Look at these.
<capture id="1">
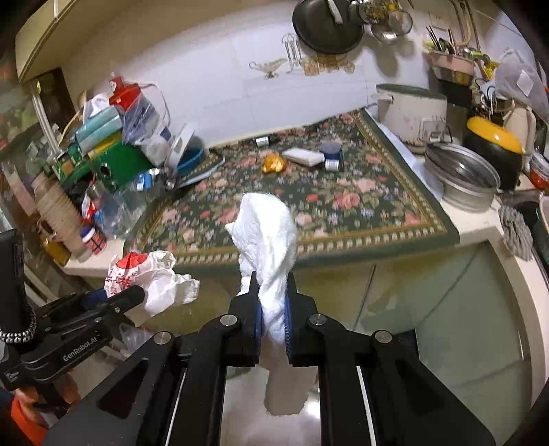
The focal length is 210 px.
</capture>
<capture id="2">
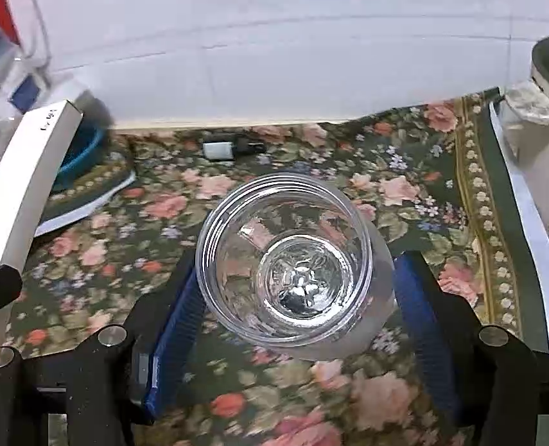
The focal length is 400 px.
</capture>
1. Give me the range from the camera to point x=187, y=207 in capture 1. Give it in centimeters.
About 55.7 cm.
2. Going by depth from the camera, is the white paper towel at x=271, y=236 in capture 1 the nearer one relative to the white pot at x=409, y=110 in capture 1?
yes
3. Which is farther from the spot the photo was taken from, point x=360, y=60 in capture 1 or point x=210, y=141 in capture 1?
point x=210, y=141 in capture 1
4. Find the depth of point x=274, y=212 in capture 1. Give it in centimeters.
That's 11.8 cm.
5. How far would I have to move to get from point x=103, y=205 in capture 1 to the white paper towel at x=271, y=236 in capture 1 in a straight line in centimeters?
Around 59.4 cm.
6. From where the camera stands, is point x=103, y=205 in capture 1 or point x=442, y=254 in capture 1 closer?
Should be point x=442, y=254 in capture 1.
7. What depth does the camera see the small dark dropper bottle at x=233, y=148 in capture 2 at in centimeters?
58.7 cm or so.
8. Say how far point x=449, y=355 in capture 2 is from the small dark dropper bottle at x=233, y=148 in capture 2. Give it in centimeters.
It's about 54.2 cm.
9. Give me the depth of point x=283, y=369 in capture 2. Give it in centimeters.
Roughly 34.9 cm from the viewpoint.
